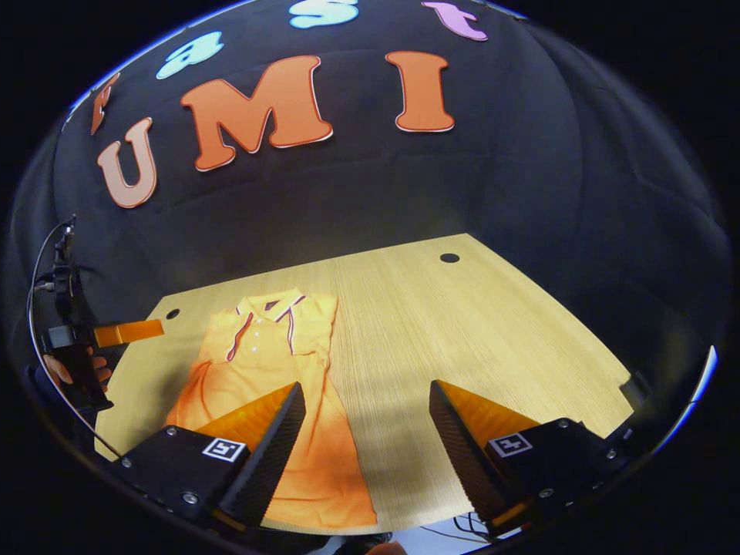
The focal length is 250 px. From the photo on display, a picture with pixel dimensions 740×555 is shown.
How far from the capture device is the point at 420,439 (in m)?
0.240

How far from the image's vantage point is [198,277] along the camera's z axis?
2.147ft

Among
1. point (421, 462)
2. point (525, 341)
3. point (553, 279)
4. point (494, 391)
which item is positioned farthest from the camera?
point (553, 279)

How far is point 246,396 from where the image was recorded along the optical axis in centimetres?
31.1

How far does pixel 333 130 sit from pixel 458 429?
62.3cm

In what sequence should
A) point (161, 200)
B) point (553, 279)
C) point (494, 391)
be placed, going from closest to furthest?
point (494, 391)
point (161, 200)
point (553, 279)

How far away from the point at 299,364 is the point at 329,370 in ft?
0.170

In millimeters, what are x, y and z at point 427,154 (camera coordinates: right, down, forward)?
(152, -363, 564)

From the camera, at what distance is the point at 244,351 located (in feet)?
1.313

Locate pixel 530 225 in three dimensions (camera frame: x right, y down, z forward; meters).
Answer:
(0.545, -0.202, 0.699)

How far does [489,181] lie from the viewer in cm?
63.6

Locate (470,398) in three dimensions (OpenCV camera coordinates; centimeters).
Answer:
(5.5, 7.3, 11.1)

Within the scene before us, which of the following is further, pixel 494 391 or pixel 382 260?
pixel 382 260

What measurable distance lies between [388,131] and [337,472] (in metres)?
0.732

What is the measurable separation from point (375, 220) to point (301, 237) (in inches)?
8.36

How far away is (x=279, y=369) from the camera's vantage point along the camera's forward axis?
14.29 inches

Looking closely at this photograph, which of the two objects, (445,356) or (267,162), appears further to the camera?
(267,162)

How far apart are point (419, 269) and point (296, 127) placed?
491 mm

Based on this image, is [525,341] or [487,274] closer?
[525,341]

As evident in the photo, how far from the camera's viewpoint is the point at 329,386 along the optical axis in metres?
0.330

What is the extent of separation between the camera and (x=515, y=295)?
1.496 feet

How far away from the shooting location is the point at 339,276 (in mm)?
626

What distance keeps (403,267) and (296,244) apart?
11.99 inches
